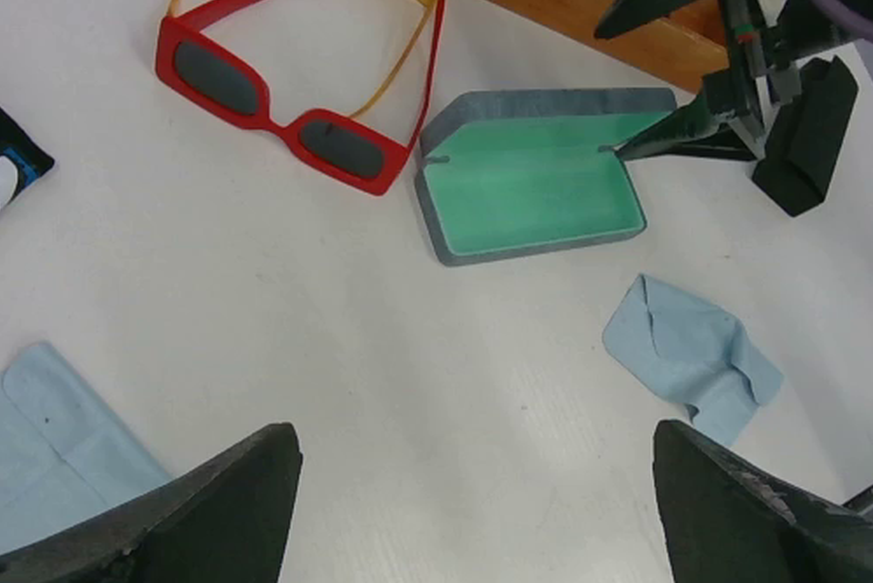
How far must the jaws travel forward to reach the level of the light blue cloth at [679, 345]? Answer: 22.6 cm forward.
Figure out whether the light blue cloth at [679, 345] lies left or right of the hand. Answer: right
